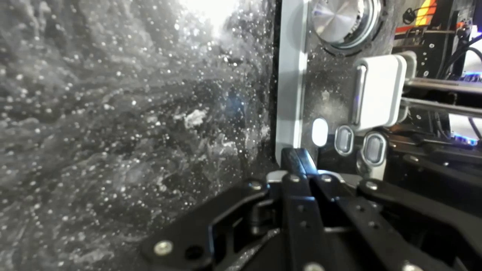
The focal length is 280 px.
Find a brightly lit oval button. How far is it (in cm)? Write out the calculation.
Pixel: (320, 131)
Edges: (320, 117), (320, 146)
Size in the image = 146 - 117 = 29 px
Real size ≈ 1.7 cm
Distance from the camera = focal length × real size / size in the image = 280 × 1.7 / 29 = 16.4 cm
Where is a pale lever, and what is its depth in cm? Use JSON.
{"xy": [380, 90], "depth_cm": 11.6}
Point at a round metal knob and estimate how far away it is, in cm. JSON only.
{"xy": [335, 20], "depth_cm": 13.0}
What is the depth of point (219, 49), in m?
0.160
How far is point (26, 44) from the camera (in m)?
0.110
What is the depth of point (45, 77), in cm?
11.7
